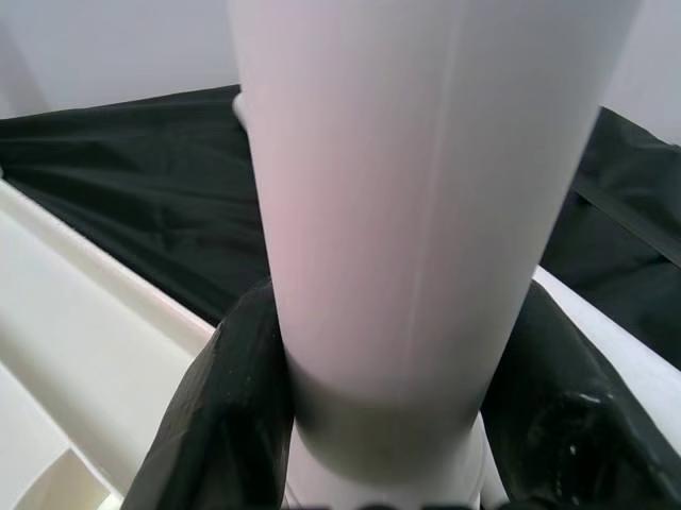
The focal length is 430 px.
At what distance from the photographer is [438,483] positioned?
77mm

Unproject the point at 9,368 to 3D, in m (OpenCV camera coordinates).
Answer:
(-0.131, 0.047, 0.168)

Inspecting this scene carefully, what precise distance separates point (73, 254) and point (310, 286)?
0.219m

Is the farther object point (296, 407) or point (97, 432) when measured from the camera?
point (97, 432)

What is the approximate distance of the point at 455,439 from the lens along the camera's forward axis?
0.233ft

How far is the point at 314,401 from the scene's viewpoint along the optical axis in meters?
0.066

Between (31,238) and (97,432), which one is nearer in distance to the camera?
(97,432)

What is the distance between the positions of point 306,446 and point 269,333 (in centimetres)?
2.6

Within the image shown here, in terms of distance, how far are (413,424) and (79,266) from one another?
0.212 m

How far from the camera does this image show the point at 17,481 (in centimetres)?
13.3

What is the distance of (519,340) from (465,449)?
26 millimetres

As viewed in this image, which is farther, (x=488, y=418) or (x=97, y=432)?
(x=97, y=432)

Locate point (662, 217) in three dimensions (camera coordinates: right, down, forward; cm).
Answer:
(20.9, -2.1, 27.9)

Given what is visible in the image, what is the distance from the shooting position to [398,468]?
72 mm

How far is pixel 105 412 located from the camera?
15.2 centimetres

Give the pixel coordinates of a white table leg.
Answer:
(415, 191)

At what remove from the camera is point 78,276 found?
0.212 meters

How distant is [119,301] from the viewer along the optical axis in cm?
19.8
